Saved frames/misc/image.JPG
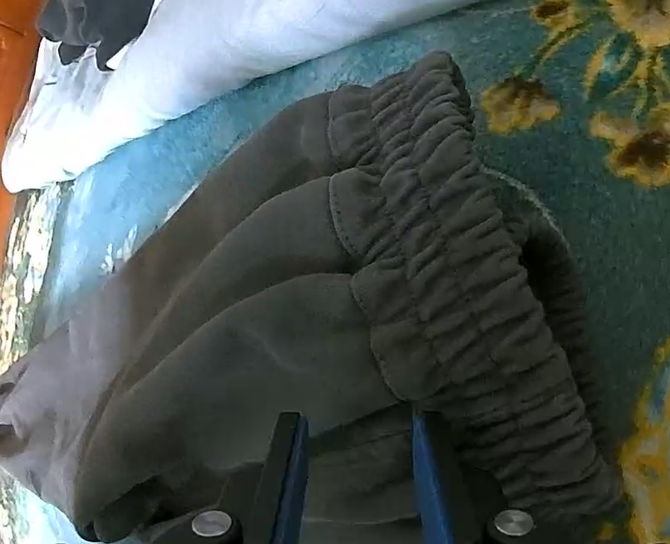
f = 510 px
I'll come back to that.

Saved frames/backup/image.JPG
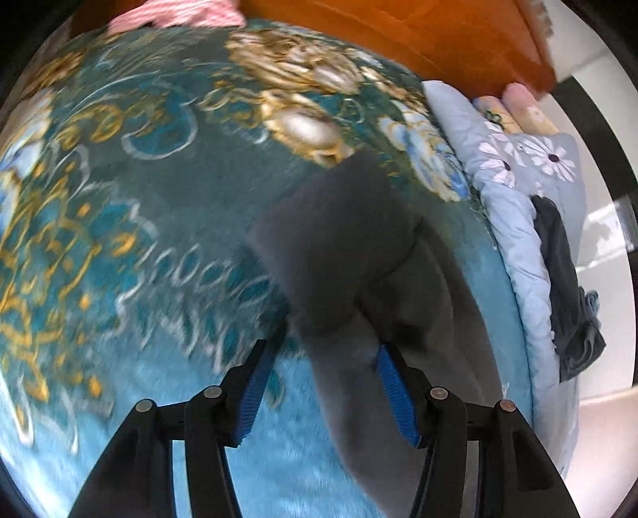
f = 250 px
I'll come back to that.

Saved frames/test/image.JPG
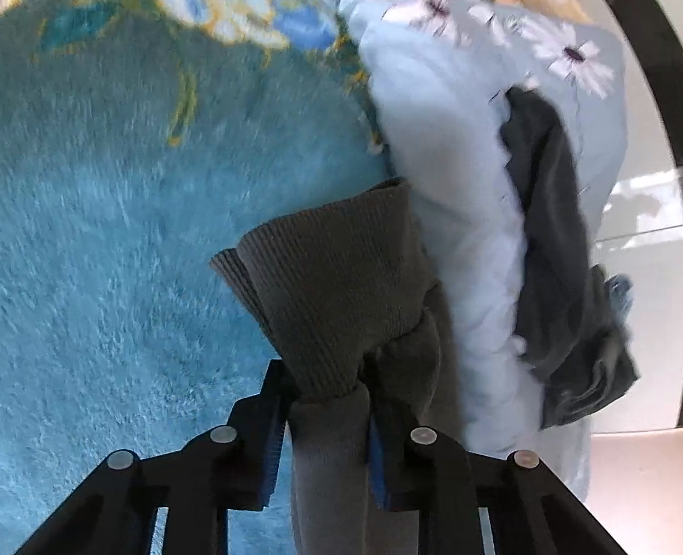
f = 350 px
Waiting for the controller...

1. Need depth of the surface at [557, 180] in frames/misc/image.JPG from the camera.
15.3 cm
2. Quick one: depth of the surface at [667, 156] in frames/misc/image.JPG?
12.5 cm
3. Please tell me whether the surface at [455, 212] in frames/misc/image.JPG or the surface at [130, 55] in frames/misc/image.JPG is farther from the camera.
the surface at [130, 55] in frames/misc/image.JPG
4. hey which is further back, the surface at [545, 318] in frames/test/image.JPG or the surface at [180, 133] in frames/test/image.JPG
the surface at [545, 318] in frames/test/image.JPG
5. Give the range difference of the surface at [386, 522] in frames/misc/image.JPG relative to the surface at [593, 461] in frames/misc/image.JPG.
3.4 cm
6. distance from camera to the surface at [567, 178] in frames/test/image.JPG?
32.1 cm
